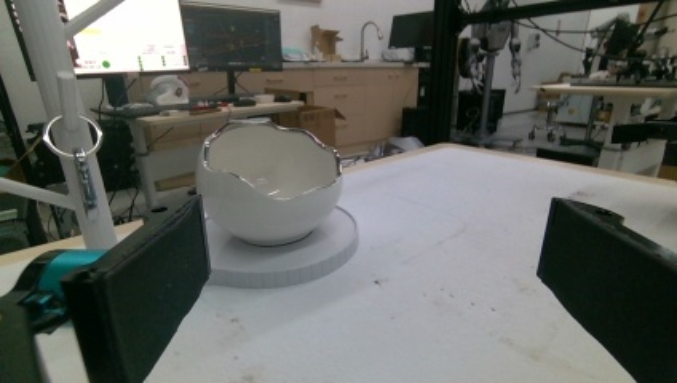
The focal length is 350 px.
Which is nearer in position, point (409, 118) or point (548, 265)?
point (548, 265)

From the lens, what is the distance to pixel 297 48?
3157mm

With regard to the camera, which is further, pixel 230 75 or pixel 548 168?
pixel 230 75

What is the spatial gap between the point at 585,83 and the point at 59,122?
2353 mm

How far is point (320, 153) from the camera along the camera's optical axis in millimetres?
359

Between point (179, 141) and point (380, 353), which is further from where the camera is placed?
point (179, 141)

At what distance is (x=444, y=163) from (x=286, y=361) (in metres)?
0.51

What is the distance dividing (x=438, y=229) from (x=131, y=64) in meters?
1.65

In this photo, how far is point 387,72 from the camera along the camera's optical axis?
3.35 metres

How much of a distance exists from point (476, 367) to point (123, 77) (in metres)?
1.87

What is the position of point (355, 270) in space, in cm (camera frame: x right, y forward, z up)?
(1.4, 30.2, -6.9)

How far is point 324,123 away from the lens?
7.344 ft

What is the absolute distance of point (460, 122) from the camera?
3991 mm

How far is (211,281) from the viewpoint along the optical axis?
0.929 ft

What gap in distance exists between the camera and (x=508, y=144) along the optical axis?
3.63 metres

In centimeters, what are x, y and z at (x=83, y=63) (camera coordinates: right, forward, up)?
(-103.9, 140.0, 52.5)

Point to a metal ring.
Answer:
[71, 139]

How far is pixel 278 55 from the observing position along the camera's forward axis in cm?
199.5
